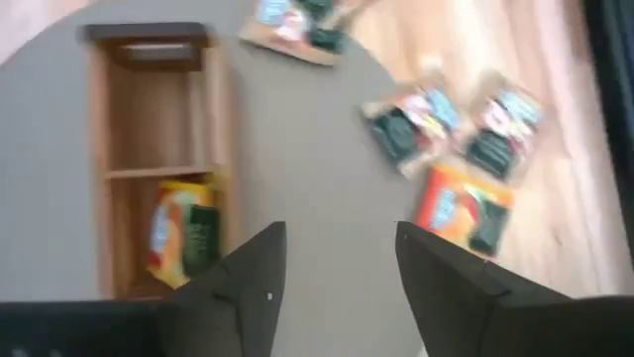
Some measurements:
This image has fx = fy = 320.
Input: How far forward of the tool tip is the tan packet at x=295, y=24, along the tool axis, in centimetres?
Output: 17.3 cm
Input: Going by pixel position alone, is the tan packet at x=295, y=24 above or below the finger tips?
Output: above
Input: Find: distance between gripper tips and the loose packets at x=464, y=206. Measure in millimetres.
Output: 183 mm
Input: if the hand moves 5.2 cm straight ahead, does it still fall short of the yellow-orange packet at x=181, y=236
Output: yes
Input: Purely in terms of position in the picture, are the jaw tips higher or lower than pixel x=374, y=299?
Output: higher
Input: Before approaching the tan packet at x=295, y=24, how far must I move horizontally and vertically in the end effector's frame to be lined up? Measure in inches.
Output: 1.0 in left, 3.2 in up
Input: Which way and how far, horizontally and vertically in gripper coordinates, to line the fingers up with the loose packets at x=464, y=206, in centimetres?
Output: 10.9 cm right, 5.4 cm down
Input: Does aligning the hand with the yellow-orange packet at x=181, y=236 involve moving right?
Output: no
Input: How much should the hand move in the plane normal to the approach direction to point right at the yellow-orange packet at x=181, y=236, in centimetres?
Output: 9.2 cm left, 4.6 cm down
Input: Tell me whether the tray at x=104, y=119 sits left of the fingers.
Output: yes
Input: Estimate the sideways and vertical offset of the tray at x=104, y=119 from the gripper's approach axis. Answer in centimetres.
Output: 13.8 cm left, 2.2 cm up
